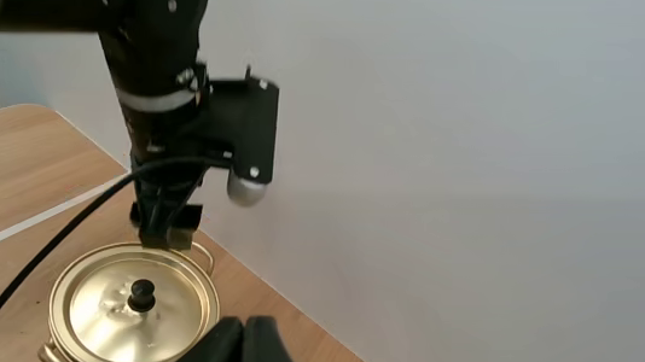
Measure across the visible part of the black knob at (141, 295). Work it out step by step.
Physical size ≈ 3.4 cm
Edge pixels: (141, 279), (141, 311)
Size in pixels = 311 - 279 = 32 px
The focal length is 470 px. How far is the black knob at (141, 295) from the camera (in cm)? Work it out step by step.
Depth = focal length × physical size / size in pixels = 470 × 3.4 / 32 = 49.9 cm
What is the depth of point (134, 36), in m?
0.26
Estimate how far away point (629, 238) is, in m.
0.40
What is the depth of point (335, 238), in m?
0.57
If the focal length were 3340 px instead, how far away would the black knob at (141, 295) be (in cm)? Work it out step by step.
Depth = focal length × physical size / size in pixels = 3340 × 3.4 / 32 = 354.9 cm
